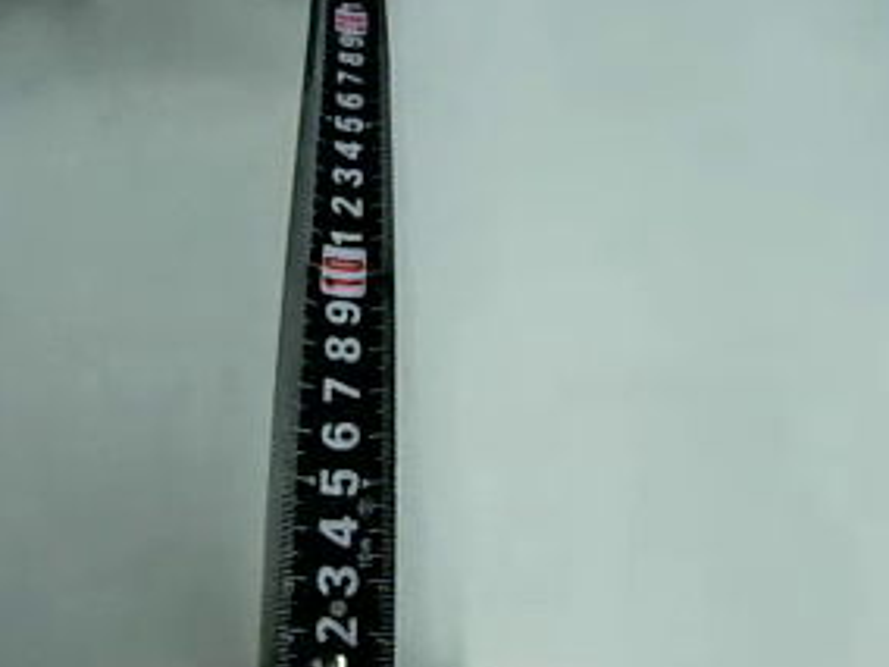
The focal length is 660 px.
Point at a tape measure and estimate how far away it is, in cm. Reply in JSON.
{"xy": [330, 574], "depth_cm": 12.3}
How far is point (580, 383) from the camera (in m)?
0.154
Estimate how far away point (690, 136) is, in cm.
18.7
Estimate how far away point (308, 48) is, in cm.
19.9
